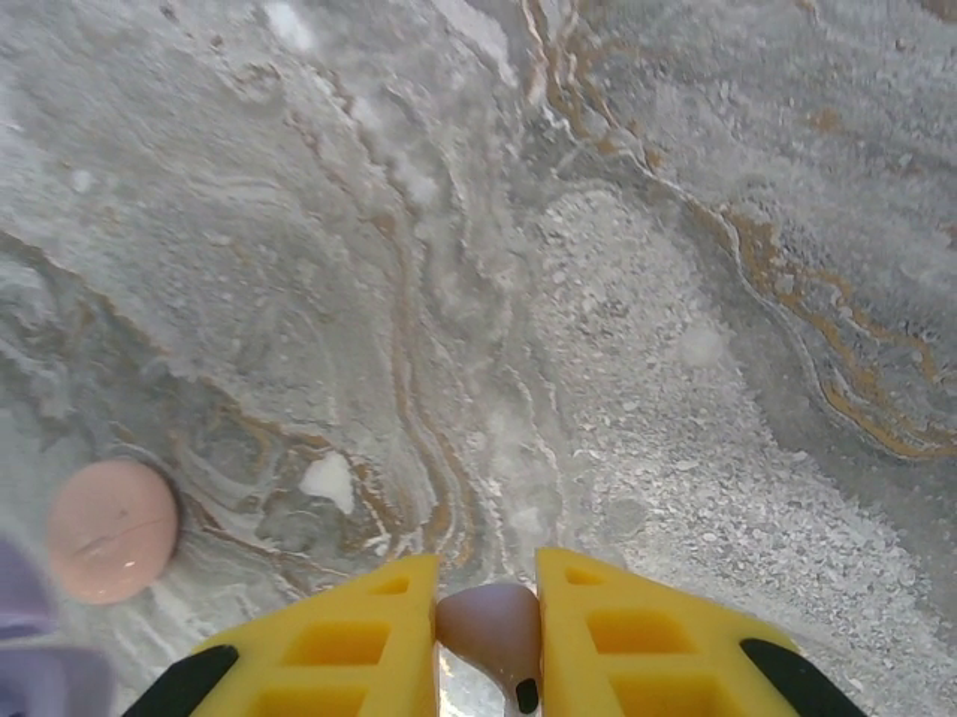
How far do the arm's fingertips sit from the round pink case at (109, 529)? No need to be exact. Write numbers in words.
one hundred sixty-five millimetres
